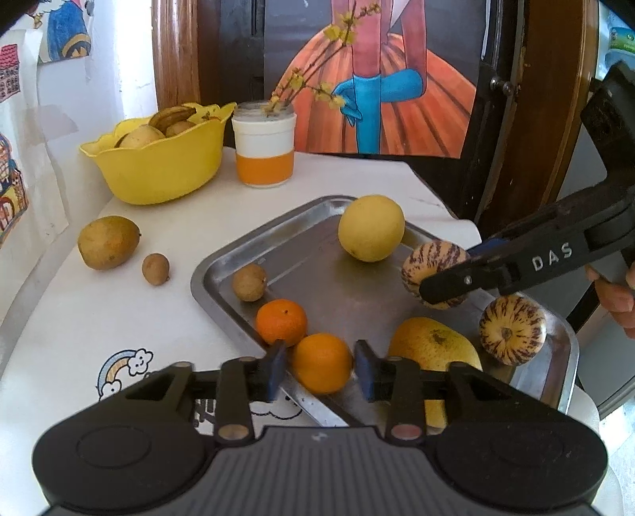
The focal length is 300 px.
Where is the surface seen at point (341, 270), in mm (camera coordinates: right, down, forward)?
(19, -3, 249)

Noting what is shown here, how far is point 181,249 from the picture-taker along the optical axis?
10.45 inches

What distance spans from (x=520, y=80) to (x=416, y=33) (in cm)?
35.0

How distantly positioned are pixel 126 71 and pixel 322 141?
492 millimetres

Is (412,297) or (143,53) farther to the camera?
(143,53)

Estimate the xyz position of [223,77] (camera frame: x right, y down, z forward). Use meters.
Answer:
(-0.215, -0.442, 0.526)

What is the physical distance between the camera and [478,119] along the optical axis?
2.270 feet

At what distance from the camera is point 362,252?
23.6 cm

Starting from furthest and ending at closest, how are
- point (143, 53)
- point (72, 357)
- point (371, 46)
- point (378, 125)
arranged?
1. point (378, 125)
2. point (371, 46)
3. point (143, 53)
4. point (72, 357)

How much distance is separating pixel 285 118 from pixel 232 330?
0.26 meters

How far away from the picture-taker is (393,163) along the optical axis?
0.46 m

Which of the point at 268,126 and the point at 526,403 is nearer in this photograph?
the point at 526,403

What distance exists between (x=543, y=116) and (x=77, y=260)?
3.274ft

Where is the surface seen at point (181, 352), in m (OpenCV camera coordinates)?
(-0.095, 0.054, 0.182)

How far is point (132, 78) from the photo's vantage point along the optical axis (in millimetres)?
325

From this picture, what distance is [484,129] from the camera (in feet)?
2.35

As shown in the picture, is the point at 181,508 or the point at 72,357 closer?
the point at 181,508

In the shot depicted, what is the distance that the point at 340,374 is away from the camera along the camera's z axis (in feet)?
0.48

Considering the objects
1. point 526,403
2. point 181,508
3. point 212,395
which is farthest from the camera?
point 212,395

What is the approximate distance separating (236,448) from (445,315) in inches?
7.78

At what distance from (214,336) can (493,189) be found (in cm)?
95.6

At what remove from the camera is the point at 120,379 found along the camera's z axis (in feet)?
0.52

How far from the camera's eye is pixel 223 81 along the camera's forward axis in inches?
20.92
